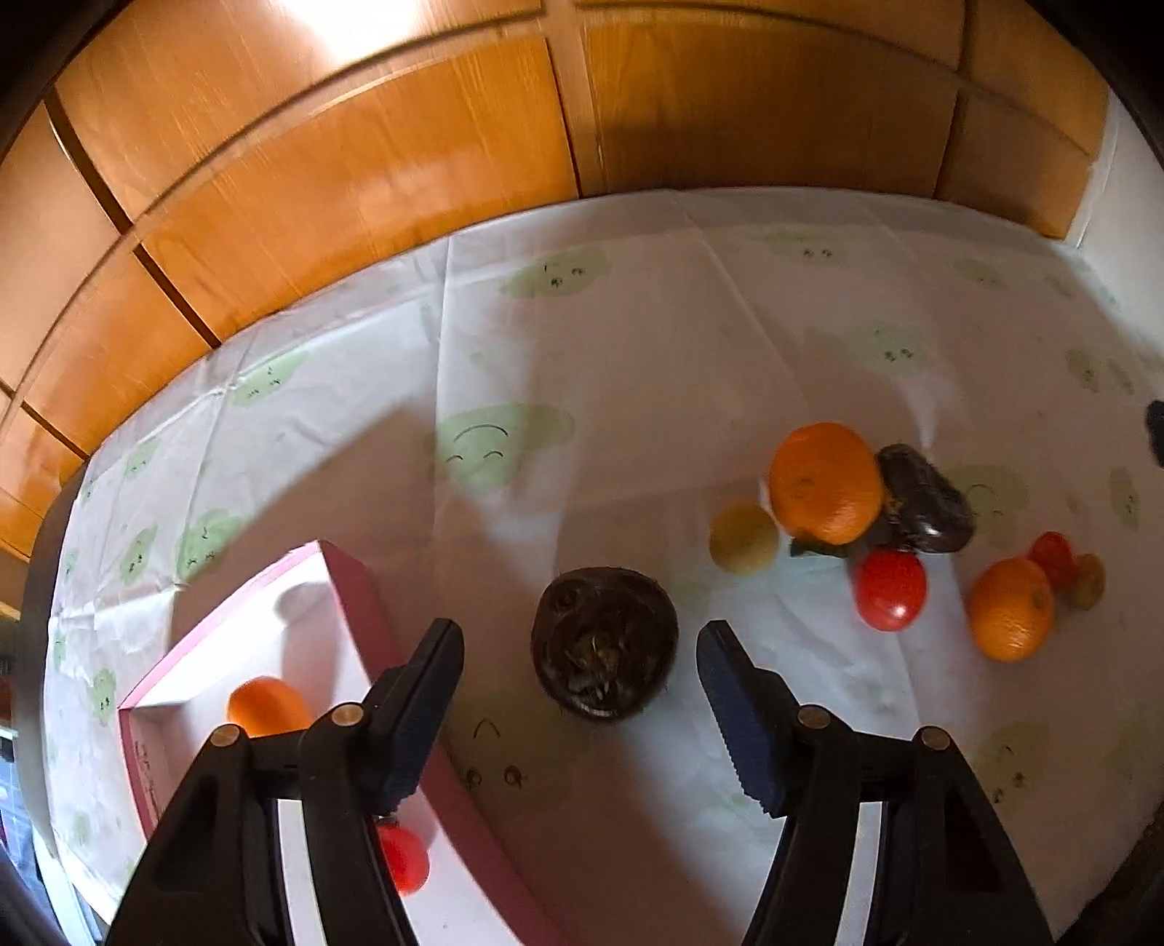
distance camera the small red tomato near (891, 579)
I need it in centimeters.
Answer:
around 11.7cm
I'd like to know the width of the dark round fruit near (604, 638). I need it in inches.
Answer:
around 1.6in
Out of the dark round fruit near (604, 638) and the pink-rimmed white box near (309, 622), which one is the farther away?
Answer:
the pink-rimmed white box
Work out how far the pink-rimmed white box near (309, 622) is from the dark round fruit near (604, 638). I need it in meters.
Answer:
around 0.124m
